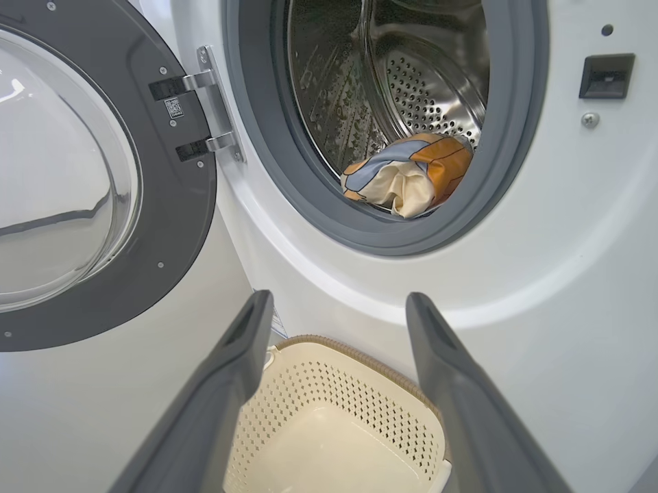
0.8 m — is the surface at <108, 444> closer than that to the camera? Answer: yes
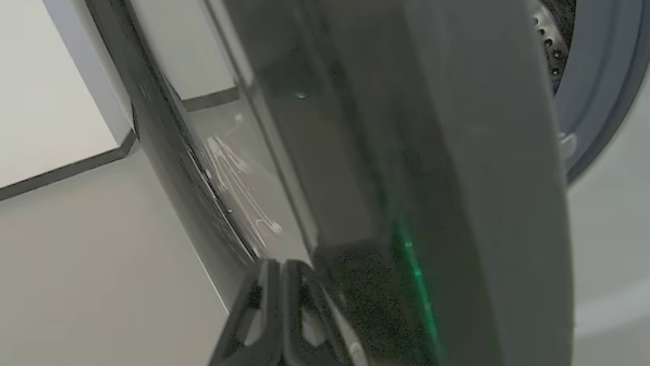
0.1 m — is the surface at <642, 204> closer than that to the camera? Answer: no
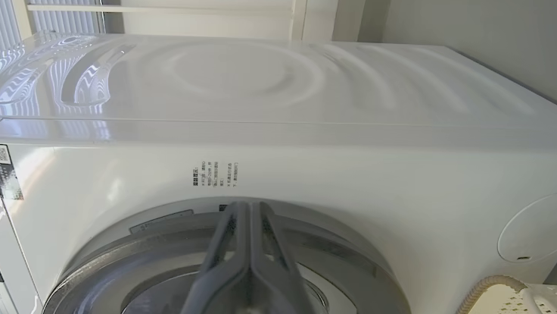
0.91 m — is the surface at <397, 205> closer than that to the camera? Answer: yes
